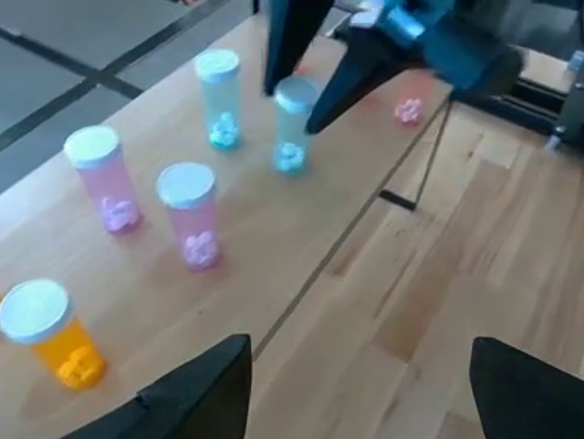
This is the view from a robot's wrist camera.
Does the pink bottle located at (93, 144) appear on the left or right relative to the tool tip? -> Left.
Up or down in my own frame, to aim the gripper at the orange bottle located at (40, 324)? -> Down.
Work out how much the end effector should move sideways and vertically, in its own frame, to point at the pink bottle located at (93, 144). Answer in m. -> 0.131 metres to the left, then 0.033 metres up.
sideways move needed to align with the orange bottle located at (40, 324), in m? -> 0.123 metres to the left.
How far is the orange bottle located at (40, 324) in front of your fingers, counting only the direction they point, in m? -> 0.075 metres.
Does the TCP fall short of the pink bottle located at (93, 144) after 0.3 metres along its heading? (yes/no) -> No.
